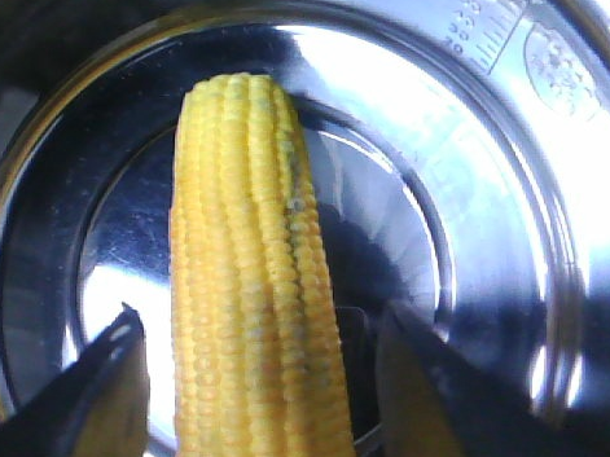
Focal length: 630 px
Under 0.071 metres from my fingertips to the yellow corn seen at (248, 310)?
(A) No
(B) Yes
B

